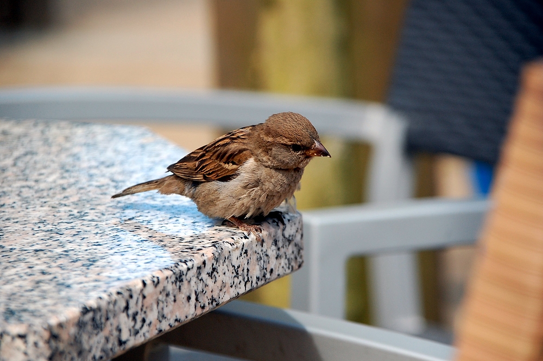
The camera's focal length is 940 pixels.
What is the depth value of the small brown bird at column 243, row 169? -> The small brown bird at column 243, row 169 lies at roughly 21 in from the camera.
